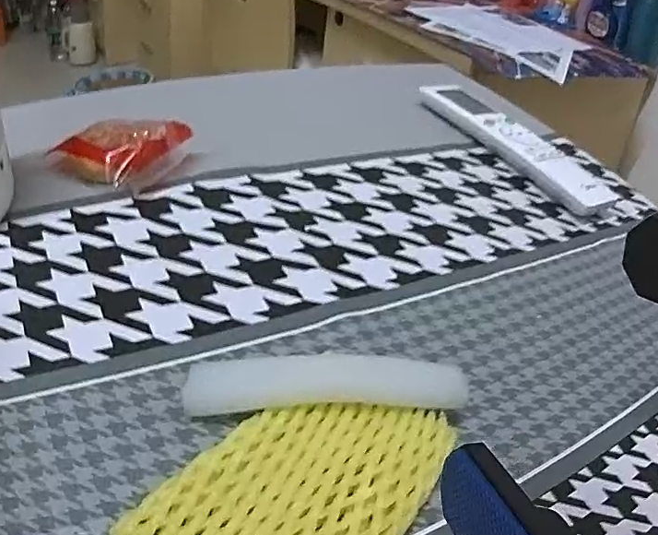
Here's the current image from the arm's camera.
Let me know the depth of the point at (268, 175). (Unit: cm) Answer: 35 cm.
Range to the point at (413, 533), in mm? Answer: 182 mm.
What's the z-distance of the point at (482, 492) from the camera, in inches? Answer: 4 in.
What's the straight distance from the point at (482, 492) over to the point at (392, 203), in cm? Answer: 26 cm.
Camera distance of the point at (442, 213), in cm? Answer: 35 cm.
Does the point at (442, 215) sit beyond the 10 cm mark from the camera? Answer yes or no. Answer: Yes.
